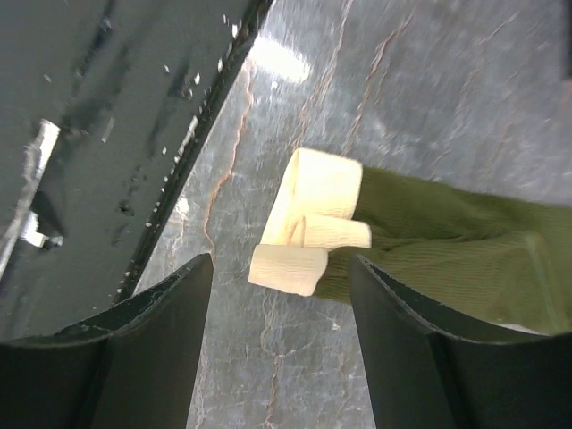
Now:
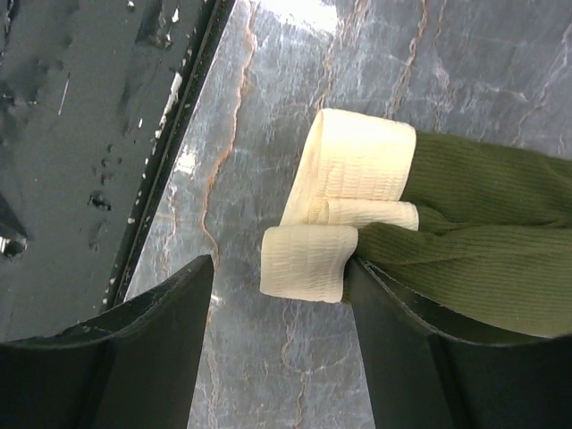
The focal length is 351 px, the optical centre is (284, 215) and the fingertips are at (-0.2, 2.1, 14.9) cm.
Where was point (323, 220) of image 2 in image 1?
[299, 231]
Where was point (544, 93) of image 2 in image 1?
[449, 144]
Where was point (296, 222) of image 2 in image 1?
[277, 233]
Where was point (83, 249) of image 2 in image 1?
[107, 246]
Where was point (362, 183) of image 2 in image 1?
[326, 203]
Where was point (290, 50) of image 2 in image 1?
[276, 106]
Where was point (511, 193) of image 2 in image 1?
[428, 211]
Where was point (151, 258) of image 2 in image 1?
[161, 255]
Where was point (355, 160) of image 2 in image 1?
[321, 186]
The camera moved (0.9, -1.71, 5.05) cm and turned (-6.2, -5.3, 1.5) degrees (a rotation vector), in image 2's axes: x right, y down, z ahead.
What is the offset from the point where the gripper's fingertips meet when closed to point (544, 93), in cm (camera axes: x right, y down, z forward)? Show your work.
Match in image 1: (449, 144)
Lens distortion: small
With the camera's turn undone = (449, 144) rotated by (6.2, 5.3, -1.5) degrees = (494, 93)
Parallax in x = 494 − 544 = -50 px
Pixels from centre = 494 − 284 = 210 px
Depth = (focal length × move right − pixels from centre × move ahead) / parallax = (351 × 0.9 − 210 × 5.05) / (-50) = (315.9 − 1060.5) / (-50) = -744.6 / (-50) = 14.9 cm
Right of the camera ≈ 11.2 cm
Down from the camera ≈ -5.3 cm
From the fingertips = (right, down, depth) − fingertips = (11.2, -5.3, 14.9) − (-0.2, 2.1, 14.9) = (11.4, -7.4, 0.0) cm
Would the fingertips close on that exact spot? no
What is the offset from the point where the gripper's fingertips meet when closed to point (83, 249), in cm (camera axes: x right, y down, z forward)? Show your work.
Match in image 1: (107, 246)
Lens distortion: small
With the camera's turn undone = (107, 246) rotated by (6.2, 5.3, -1.5) degrees = (147, 211)
Parallax in x = 147 − 83 = 64 px
Pixels from centre = 147 − 284 = -137 px
Depth = (focal length × move right − pixels from centre × move ahead) / parallax = (351 × 0.9 − (-137) × 5.05) / 64 = (315.9 − (-691.85)) / 64 = 1007.75 / 64 = 15.7 cm
Right of the camera = (x − centre x) × depth / focal length = (83 − 284) × 15.7 / 351 = -9.0 cm
Down from the camera = (y − centre y) × depth / focal length = (249 − 215) × 15.7 / 351 = 1.5 cm
From the fingertips = (right, down, depth) − fingertips = (-9.0, 1.5, 15.7) − (-0.2, 2.1, 14.9) = (-8.8, -0.6, 0.8) cm
Would the fingertips close on that exact spot? no
